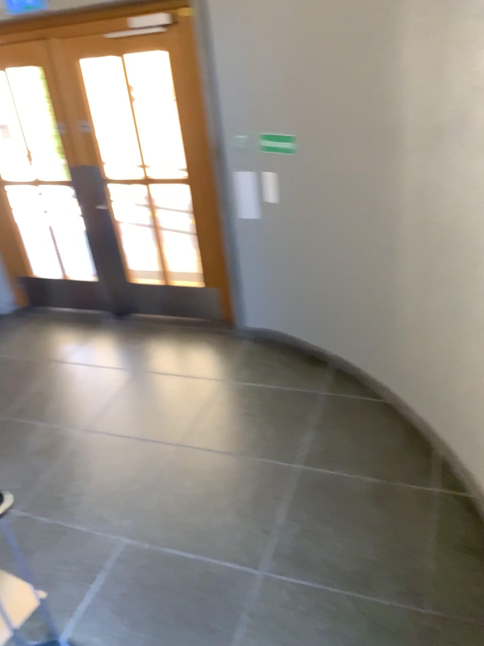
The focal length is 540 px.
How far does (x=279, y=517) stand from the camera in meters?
2.72

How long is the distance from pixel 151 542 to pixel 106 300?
8.71 feet

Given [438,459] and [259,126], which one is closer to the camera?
[438,459]

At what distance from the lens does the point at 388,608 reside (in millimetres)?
2258

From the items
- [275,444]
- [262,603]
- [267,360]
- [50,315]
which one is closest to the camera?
[262,603]

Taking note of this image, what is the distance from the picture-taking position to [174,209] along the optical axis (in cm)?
423

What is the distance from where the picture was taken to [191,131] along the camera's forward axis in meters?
3.84

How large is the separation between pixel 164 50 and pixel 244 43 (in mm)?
665

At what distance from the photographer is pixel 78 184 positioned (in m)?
4.38

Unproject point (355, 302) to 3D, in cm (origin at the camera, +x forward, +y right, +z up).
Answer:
(343, 73, 8)

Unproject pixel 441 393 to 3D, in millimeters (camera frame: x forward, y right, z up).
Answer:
(2814, 1041, -404)

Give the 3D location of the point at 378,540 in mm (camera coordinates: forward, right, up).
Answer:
(2547, 646, -1053)

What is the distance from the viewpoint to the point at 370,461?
2988 mm

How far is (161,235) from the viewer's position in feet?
14.3

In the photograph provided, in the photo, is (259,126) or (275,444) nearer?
(275,444)

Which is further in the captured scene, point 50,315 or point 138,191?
point 50,315

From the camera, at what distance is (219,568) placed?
2.51 metres

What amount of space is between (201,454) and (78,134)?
2.62m

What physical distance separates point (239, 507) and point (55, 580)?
94 cm

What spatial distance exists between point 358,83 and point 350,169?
46 cm

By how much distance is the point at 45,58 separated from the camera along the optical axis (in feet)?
12.9

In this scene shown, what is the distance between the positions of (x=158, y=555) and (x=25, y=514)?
2.74 ft

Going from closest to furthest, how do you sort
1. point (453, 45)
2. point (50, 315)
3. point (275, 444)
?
point (453, 45) → point (275, 444) → point (50, 315)
